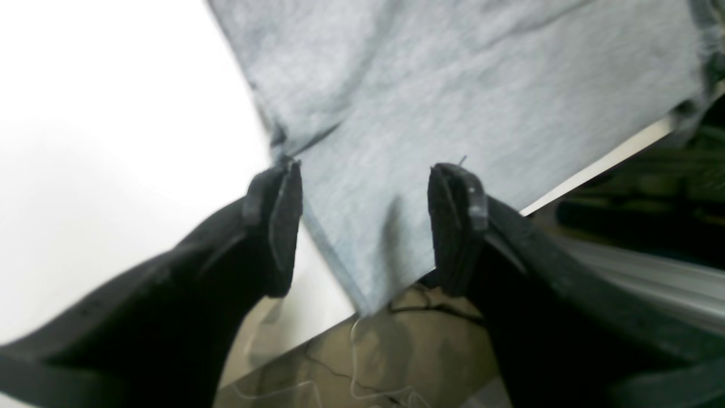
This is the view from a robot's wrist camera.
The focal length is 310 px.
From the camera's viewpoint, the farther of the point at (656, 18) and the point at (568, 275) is the point at (656, 18).
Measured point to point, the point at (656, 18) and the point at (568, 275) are 345 mm apart.
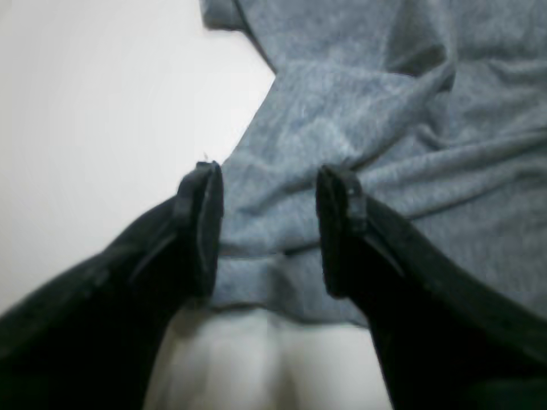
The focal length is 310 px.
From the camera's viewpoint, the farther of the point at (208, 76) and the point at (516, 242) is the point at (208, 76).
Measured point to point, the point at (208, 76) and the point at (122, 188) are 105 mm apart.
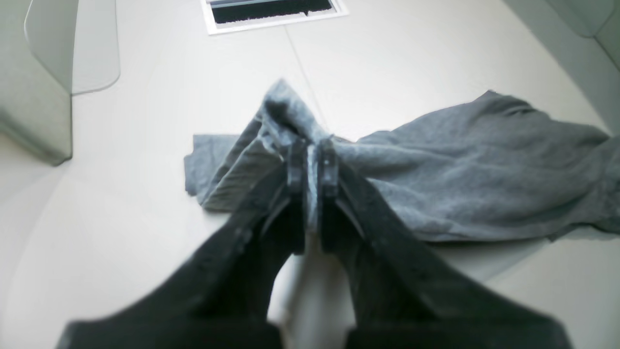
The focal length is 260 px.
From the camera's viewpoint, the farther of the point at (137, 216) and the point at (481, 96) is the point at (481, 96).
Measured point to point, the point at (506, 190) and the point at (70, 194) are 493 mm apart.
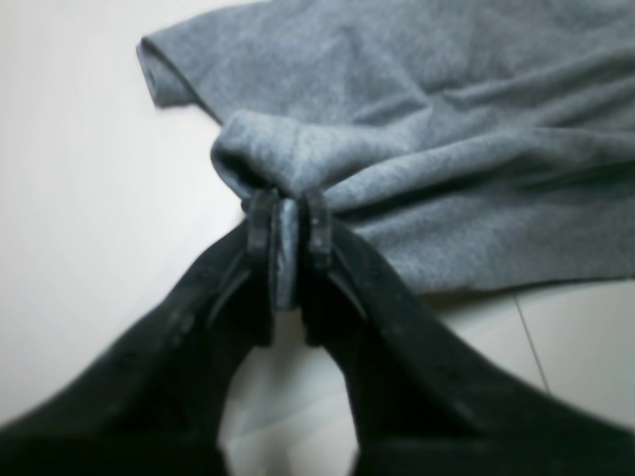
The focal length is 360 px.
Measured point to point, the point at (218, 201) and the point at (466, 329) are 189 mm apart.
